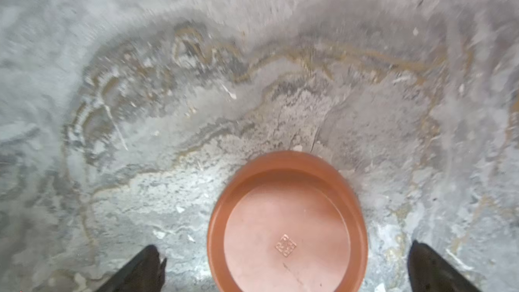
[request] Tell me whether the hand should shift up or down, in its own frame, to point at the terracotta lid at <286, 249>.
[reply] down
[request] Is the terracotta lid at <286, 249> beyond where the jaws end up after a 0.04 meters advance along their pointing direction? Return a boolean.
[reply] false
